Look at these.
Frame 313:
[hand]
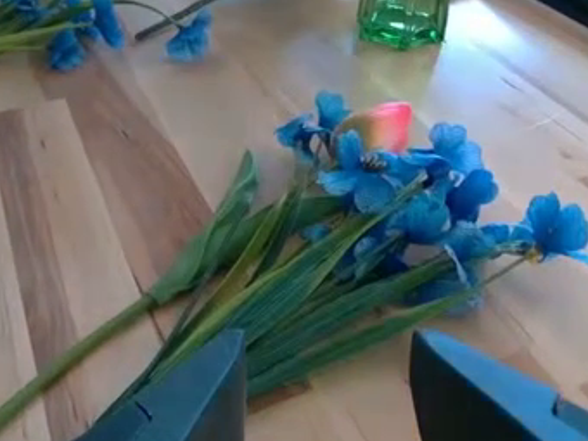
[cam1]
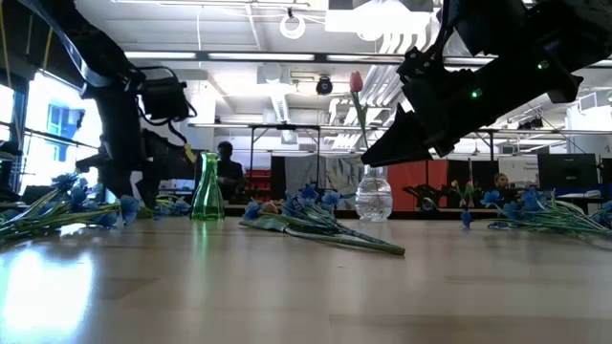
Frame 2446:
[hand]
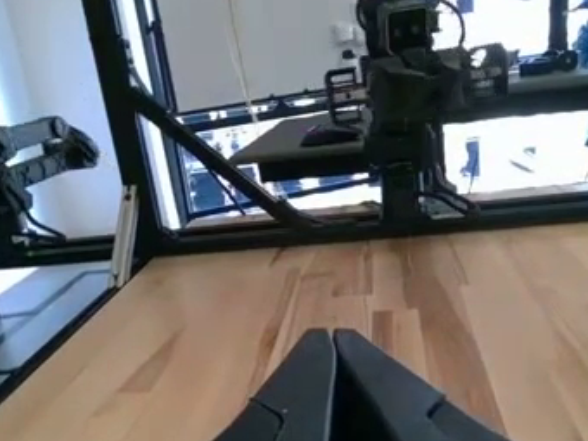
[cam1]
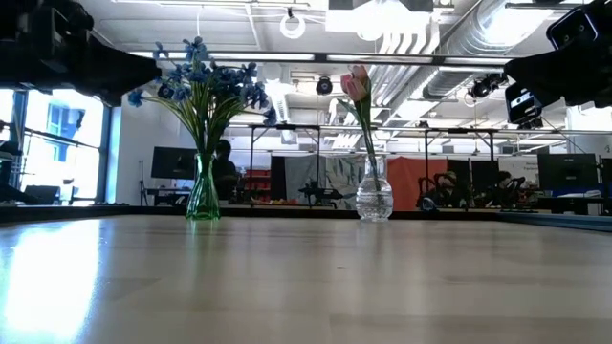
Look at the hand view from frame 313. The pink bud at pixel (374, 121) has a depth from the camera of 265 mm.
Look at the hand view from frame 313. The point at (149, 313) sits 218 mm from the camera.
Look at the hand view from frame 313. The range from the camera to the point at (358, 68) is 366 mm.
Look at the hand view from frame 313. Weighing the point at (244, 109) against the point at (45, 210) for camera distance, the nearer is the point at (45, 210).
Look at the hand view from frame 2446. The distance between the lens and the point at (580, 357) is 427 mm.
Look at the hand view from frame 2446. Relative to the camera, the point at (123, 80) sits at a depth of 734 mm.
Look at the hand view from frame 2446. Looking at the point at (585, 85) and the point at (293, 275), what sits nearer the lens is the point at (293, 275).
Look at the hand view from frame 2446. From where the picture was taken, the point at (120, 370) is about 495 mm away.
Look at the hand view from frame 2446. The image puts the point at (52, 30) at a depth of 3251 mm.
